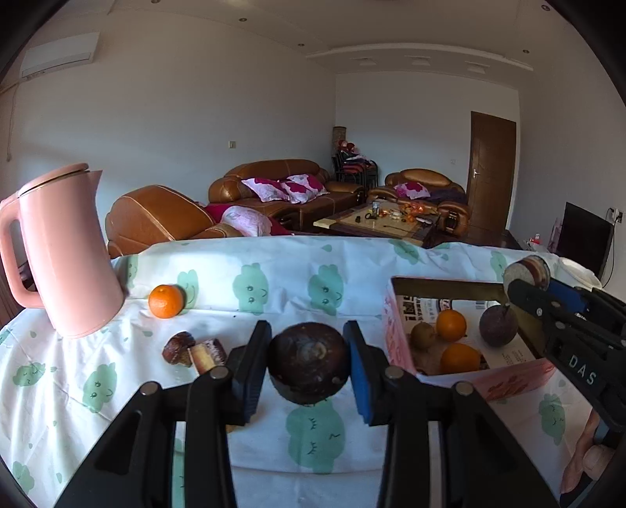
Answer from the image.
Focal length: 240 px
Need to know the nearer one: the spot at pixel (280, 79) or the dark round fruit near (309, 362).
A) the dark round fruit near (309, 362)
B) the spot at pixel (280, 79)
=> A) the dark round fruit near (309, 362)
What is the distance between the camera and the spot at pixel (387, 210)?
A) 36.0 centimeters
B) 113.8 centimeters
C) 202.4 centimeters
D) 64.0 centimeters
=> C) 202.4 centimeters
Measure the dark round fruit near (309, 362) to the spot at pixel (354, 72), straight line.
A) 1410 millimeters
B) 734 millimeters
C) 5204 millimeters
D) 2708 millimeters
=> C) 5204 millimeters
